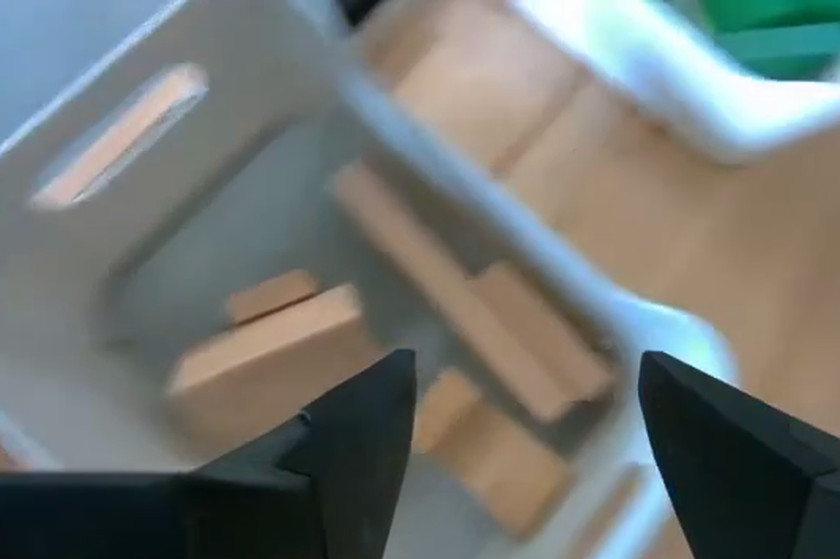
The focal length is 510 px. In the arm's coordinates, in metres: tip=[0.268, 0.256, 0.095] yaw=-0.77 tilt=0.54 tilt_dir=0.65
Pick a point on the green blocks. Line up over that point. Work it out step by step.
Green blocks: pixel (771, 38)
Where the gripper would land: (501, 380)
Gap right in the picture ~ 0.127 m
Gap up in the picture ~ 0.154 m
Picture right, in the arm's axes = (cos(yaw), sin(yaw)) = (cos(-0.77), sin(-0.77)) = (0.718, -0.696)
Picture up, in the arm's axes = (-sin(yaw), cos(yaw)) = (0.696, 0.718)
Move = gap right * picture right + gap up * picture up = 0.127 * (0.718, -0.696) + 0.154 * (0.696, 0.718) = (0.198, 0.022) m
New position = tip + move = (0.268, 0.256) + (0.198, 0.022) = (0.466, 0.278) m
Distance to move = sqrt(0.198**2 + 0.022**2) = 0.199 m
Lined up before moving (within 0.02 m)? 0.199 >= 0.02, so no
